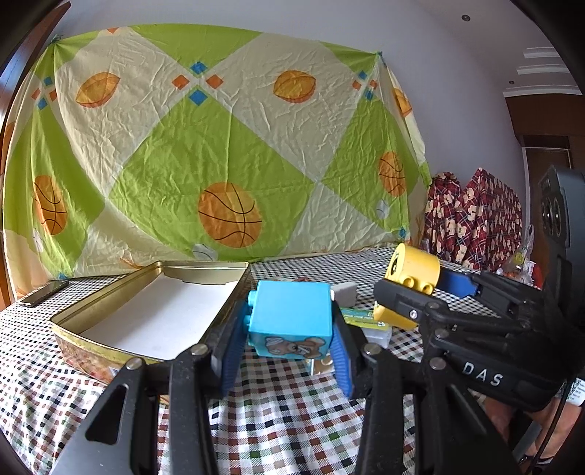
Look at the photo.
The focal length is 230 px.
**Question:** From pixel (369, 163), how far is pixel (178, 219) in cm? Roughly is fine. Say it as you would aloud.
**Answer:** fifty-eight centimetres

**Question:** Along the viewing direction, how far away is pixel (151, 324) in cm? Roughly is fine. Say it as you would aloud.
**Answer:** twenty-three centimetres

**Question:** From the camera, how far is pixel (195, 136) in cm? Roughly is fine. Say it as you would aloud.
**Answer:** forty-five centimetres

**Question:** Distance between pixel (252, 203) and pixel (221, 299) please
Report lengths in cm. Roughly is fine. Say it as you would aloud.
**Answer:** twenty-seven centimetres

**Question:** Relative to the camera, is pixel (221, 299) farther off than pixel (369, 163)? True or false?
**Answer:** false

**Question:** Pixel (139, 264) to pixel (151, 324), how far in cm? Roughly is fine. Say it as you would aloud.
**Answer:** thirty-one centimetres

